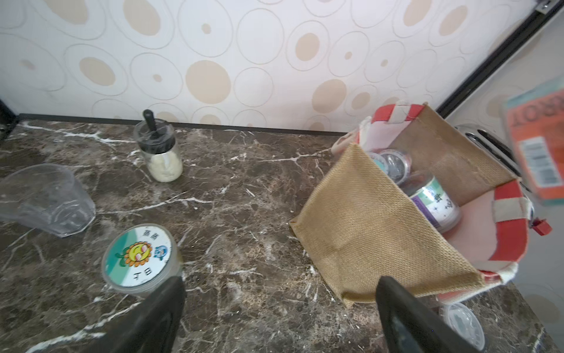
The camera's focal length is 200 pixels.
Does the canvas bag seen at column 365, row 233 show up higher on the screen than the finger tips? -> yes
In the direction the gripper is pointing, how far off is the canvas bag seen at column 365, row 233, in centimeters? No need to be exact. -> about 16 cm
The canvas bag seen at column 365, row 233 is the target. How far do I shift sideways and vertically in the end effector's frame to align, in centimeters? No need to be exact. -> right 12 cm, then down 11 cm
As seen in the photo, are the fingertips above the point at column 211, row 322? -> yes
